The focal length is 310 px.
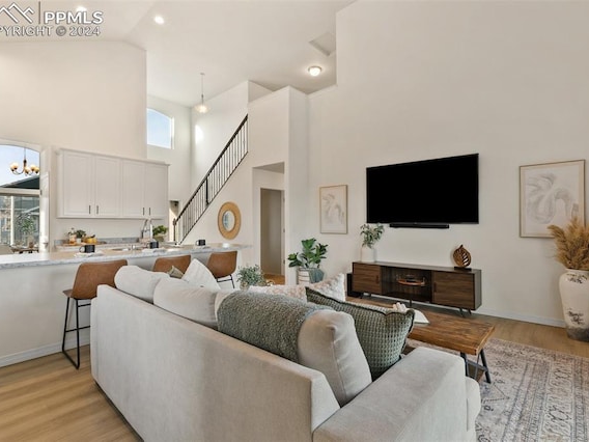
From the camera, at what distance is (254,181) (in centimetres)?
647

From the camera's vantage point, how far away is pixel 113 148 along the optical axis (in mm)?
6058

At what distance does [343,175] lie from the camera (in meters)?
5.47

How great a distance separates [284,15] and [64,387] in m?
5.96

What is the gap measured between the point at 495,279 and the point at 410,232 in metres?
1.25

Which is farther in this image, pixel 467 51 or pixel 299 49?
pixel 299 49

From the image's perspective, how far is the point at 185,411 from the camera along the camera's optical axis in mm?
1371

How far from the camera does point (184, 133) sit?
31.0 feet

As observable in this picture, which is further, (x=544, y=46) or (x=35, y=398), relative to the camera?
(x=544, y=46)

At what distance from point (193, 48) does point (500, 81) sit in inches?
225

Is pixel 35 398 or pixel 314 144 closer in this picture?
pixel 35 398

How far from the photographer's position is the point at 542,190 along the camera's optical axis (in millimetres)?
3532

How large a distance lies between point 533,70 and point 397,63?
1.81 metres

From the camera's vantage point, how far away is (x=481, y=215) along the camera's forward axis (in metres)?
4.00

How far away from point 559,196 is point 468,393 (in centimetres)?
320

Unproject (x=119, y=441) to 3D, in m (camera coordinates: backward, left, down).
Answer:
(-1.76, 0.96, 1.21)

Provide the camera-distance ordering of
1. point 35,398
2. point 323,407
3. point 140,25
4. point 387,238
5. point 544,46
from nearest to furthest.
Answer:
point 323,407 → point 35,398 → point 544,46 → point 387,238 → point 140,25

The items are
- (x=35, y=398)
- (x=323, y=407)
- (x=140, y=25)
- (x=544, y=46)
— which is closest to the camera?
(x=323, y=407)

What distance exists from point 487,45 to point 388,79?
4.51ft

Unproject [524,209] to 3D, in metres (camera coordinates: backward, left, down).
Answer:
(-3.65, -2.75, -0.14)

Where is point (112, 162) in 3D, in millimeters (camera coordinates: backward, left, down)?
(-5812, 3304, -1066)

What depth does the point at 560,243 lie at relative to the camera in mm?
3180

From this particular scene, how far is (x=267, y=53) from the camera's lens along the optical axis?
22.1 ft
